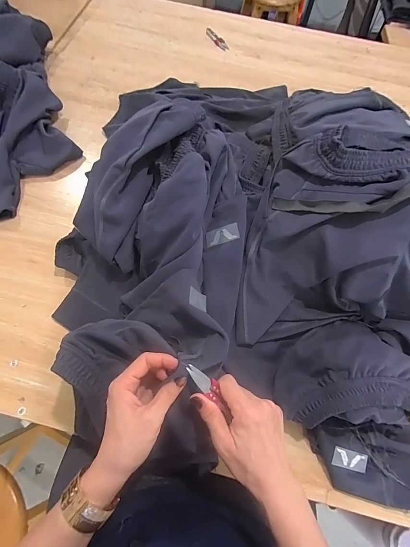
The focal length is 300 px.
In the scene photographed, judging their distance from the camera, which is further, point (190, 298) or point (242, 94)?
point (242, 94)

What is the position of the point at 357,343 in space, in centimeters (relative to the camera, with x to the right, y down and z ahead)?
(21.1, 9.7, 41.0)

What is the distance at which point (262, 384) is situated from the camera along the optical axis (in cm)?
45.7

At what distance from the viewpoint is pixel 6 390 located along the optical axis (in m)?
0.454

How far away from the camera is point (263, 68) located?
79.8cm

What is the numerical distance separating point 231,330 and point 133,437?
0.232 metres

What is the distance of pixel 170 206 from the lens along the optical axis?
0.419m

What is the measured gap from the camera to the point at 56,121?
686mm

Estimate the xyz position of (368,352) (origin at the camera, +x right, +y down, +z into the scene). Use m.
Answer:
(0.220, 0.105, 0.397)

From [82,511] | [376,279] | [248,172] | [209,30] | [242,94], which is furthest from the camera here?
[209,30]

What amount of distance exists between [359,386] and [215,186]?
0.359 meters

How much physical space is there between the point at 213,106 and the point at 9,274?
561 millimetres

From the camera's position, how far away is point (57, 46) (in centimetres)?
80.3

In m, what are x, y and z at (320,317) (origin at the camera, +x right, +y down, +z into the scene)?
(0.182, 0.069, 0.468)

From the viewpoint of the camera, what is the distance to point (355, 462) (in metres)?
0.420

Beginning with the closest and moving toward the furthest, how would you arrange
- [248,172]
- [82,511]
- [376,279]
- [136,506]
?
[82,511] < [136,506] < [376,279] < [248,172]

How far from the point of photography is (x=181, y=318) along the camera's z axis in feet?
1.394

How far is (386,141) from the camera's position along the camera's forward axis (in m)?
0.446

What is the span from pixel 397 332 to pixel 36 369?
0.564 m

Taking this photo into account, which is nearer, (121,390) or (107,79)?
(121,390)

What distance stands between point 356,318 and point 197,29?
916 mm

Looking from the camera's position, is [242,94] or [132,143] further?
[242,94]

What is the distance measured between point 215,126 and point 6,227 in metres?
0.483
